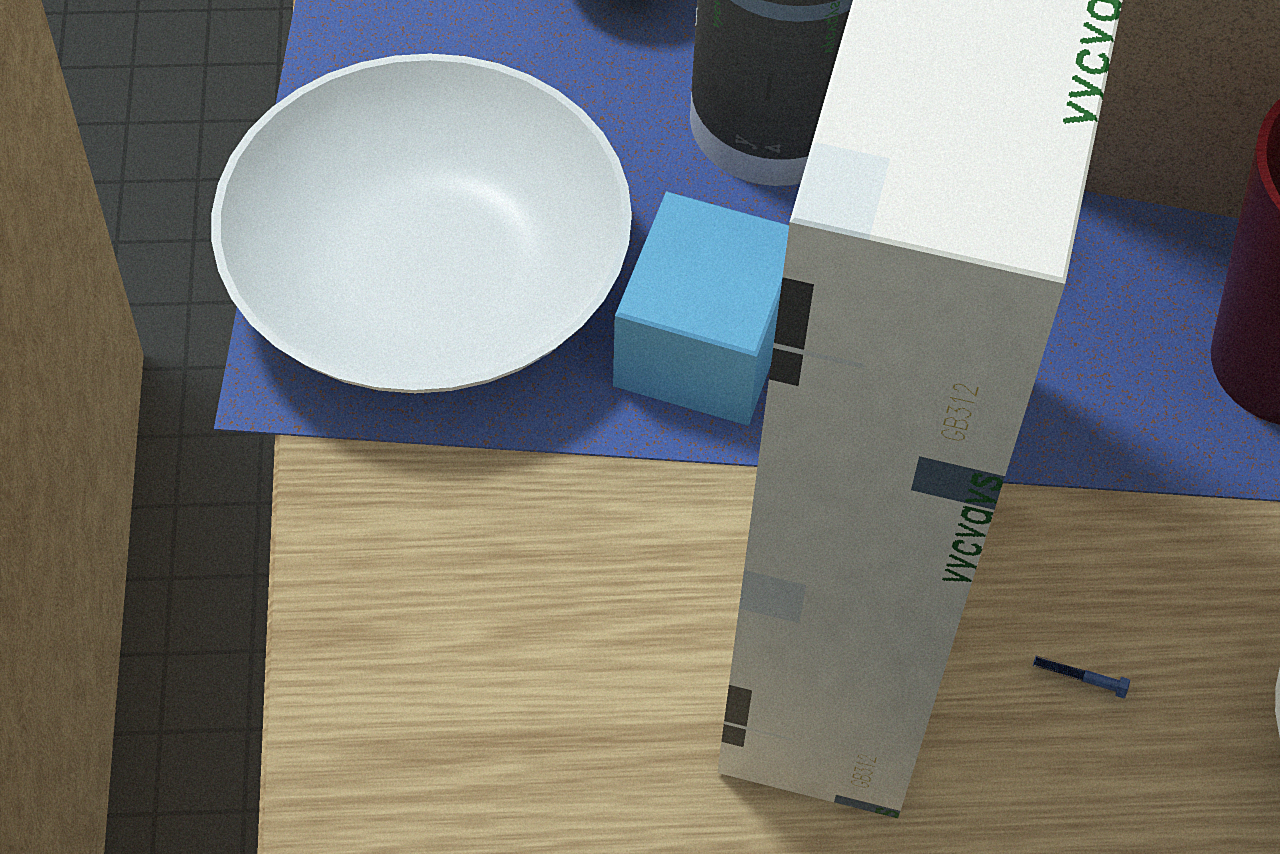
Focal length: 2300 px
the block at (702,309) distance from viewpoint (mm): 735
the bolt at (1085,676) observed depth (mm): 714
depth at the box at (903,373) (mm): 496
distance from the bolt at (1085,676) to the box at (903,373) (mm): 250
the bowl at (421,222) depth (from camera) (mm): 800
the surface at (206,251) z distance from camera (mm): 1600
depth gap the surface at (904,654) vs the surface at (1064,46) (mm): 116
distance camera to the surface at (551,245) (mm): 793
